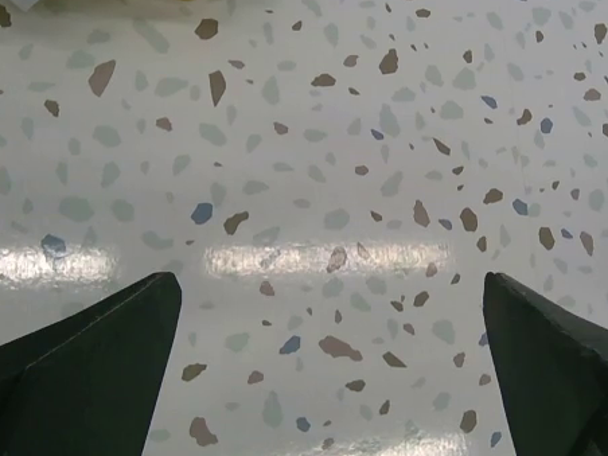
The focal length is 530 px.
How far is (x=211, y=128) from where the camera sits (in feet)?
1.195

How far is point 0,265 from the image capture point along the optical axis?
32.3 centimetres

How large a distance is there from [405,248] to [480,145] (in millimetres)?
110

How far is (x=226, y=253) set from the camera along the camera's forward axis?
351 millimetres

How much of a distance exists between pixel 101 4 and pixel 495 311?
0.345 m

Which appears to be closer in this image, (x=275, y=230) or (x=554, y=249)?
(x=275, y=230)

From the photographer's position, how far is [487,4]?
437 millimetres

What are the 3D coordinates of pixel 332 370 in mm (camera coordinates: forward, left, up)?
(352, -20, -94)

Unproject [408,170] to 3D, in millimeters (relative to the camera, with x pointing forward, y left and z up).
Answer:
(391, -79, 44)

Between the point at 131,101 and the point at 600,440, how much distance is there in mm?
341

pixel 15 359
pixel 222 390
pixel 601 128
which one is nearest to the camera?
pixel 15 359

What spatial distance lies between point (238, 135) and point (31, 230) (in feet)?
0.457

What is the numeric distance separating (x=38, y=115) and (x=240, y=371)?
20.5 centimetres

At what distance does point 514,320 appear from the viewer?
0.118 metres

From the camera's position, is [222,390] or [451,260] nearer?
[222,390]

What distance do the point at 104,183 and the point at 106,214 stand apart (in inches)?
0.79

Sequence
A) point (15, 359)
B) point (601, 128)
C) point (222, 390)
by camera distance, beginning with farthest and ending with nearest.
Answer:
point (601, 128) > point (222, 390) > point (15, 359)

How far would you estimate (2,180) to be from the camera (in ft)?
1.085

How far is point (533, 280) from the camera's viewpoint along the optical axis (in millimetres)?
397

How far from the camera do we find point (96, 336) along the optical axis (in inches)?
4.16

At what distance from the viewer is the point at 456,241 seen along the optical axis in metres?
0.388

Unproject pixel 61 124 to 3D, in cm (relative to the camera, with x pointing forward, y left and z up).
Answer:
(34.3, 15.3, 6.6)

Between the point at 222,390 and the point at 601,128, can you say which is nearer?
the point at 222,390
